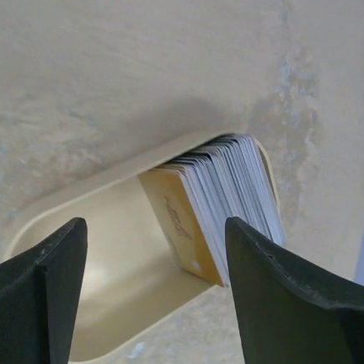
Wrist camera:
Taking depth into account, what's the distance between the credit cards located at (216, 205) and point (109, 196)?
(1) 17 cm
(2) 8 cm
(2) 8 cm
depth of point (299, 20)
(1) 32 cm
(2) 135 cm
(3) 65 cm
(1) 32 cm
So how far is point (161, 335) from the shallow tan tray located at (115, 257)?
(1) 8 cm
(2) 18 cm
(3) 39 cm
(1) 8 cm
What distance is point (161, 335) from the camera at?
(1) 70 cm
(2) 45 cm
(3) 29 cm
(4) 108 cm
(3) 29 cm
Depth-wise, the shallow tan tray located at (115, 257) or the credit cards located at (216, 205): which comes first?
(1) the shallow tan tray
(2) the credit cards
(2) the credit cards
